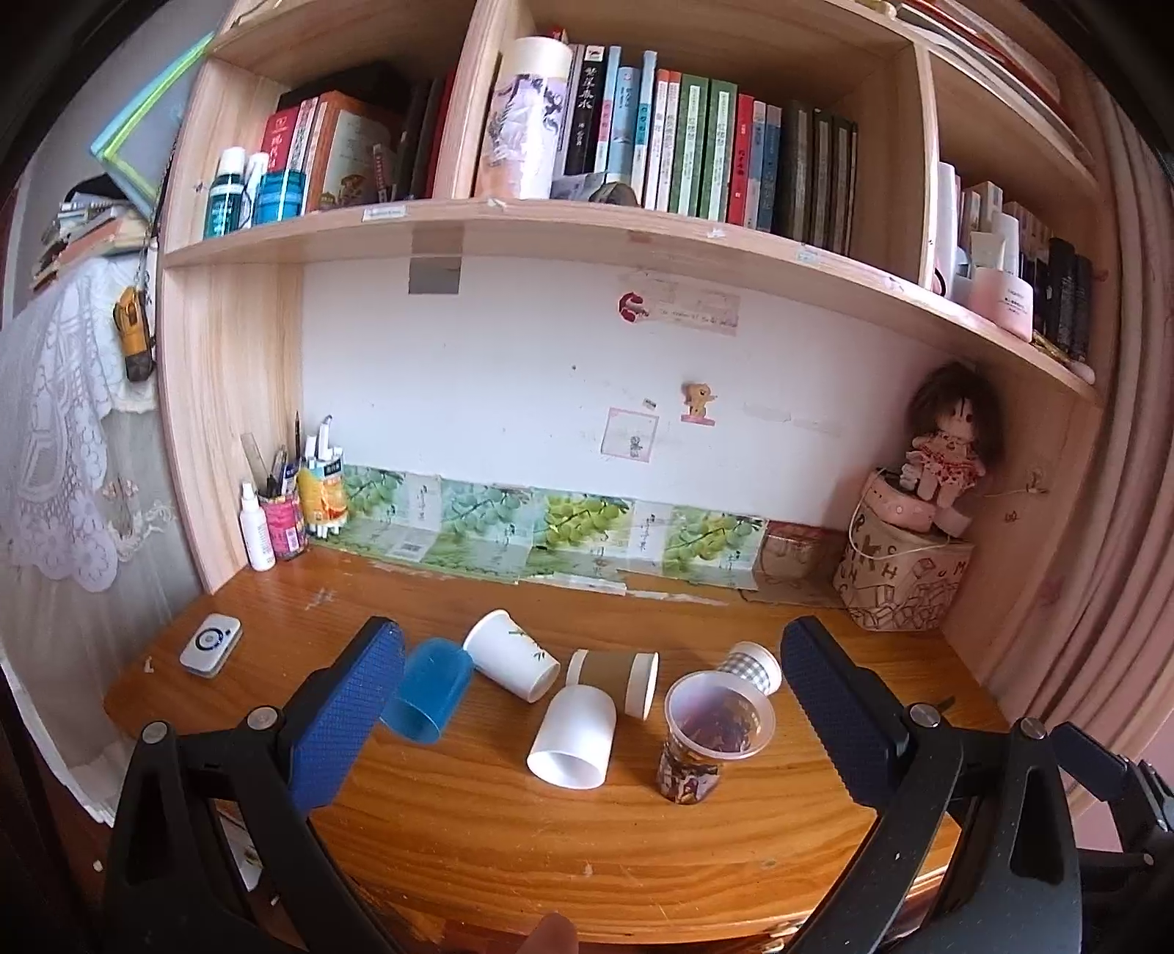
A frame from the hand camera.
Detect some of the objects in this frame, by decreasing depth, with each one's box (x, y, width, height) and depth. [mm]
doll: [900, 362, 104, 147], 494 mm
checkered paper cup: [717, 641, 65, 55], 425 mm
white paper cup: [463, 609, 97, 94], 425 mm
brown paper cup: [566, 649, 92, 71], 402 mm
blue plastic cup: [381, 638, 93, 106], 387 mm
book: [725, 94, 29, 131], 381 mm
book: [698, 79, 39, 143], 377 mm
book: [773, 101, 39, 140], 362 mm
clear plastic cup: [657, 671, 119, 133], 354 mm
book: [642, 69, 26, 140], 352 mm
book: [669, 74, 40, 142], 343 mm
book: [756, 105, 26, 127], 339 mm
book: [607, 67, 33, 111], 332 mm
white paper cup: [527, 685, 89, 105], 325 mm

